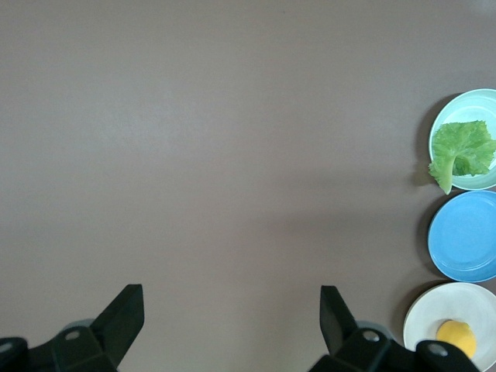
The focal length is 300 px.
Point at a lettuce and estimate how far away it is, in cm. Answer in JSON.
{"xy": [463, 146], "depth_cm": 60.2}
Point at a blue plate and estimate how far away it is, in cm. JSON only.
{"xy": [462, 232], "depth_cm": 63.6}
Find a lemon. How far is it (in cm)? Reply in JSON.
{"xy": [453, 332], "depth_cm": 64.5}
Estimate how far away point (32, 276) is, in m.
0.647
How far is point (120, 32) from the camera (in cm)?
57.9
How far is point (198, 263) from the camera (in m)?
0.647
